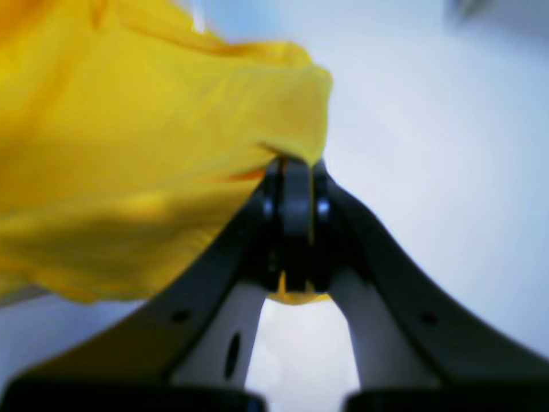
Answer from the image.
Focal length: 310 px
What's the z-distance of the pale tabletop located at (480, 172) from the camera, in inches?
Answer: 12.4
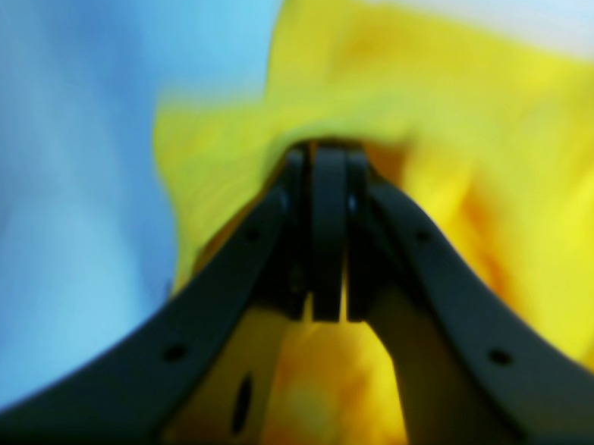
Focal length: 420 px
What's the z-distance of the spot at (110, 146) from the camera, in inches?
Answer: 7.4
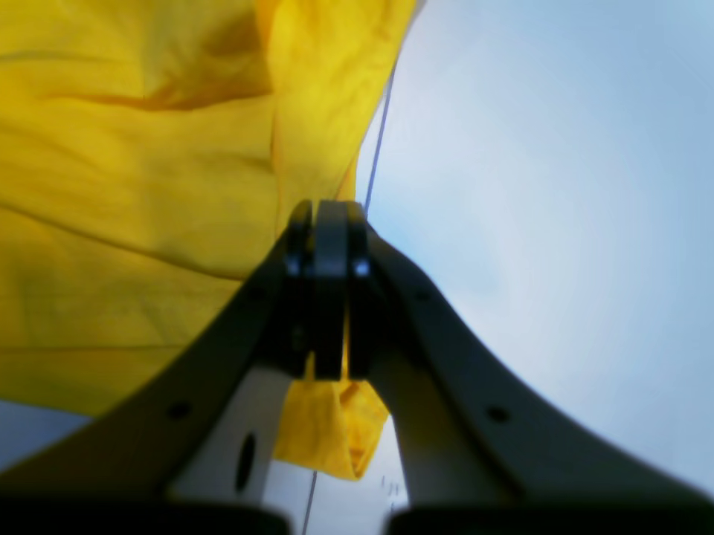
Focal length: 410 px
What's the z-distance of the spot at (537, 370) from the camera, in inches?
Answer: 7.4
